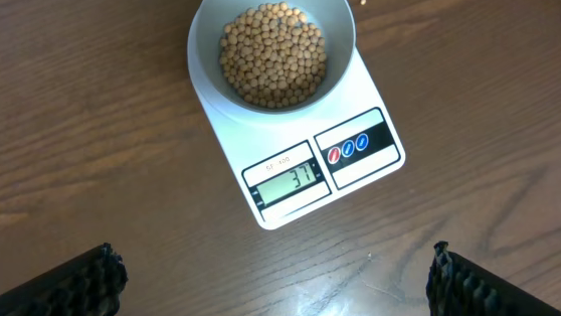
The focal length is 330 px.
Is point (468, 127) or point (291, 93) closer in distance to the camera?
point (291, 93)

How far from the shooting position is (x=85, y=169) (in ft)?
1.026

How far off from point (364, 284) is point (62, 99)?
345mm

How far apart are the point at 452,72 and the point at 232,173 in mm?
243

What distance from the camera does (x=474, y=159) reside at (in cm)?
32.4

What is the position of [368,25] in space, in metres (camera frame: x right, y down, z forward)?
(0.089, -0.134, 0.328)

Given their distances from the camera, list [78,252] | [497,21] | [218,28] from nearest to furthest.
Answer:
[218,28], [78,252], [497,21]

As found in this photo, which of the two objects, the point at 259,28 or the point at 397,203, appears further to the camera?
the point at 397,203

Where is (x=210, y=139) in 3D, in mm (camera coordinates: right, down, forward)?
(-68, -18, 318)

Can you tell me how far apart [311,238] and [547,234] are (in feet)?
0.770

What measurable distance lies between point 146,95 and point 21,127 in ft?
0.410

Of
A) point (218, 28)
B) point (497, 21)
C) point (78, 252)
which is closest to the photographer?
point (218, 28)

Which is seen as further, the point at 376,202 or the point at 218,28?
the point at 376,202

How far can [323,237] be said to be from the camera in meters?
0.316

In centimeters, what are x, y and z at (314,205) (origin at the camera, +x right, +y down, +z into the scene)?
(3.1, 4.4, 30.2)

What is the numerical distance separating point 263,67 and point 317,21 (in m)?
0.063

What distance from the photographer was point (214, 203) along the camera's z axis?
31.5 centimetres

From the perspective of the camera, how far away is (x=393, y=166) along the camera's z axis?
0.305 meters

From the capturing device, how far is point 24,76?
0.316 meters

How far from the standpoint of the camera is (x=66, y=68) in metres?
0.318

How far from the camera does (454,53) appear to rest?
0.329m

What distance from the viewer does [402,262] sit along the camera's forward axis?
0.317 meters

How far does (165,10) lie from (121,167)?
16.2cm
